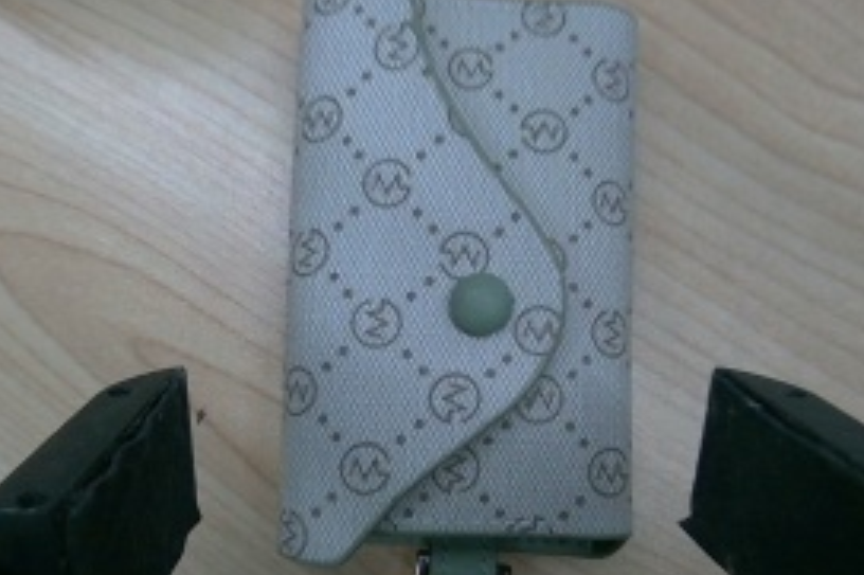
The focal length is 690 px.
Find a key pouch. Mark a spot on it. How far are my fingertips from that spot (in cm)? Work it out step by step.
Where the fingertips would meet: pixel (441, 401), depth: about 11.2 cm
Key pouch: pixel (462, 284), depth: about 11.5 cm
Ahead = object depth - fingertip depth = 11.5 - 11.2 = 0.3 cm
Right of the fingertips: about 0.4 cm
Down from the fingertips: about -1.9 cm
Total distance = sqrt(ahead^2 + right^2 + down^2) = sqrt(0.3^2 + 0.4^2 + (-1.9)^2) = 2.0 cm
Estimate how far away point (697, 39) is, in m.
0.147
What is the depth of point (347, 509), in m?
0.113
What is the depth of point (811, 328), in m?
0.143
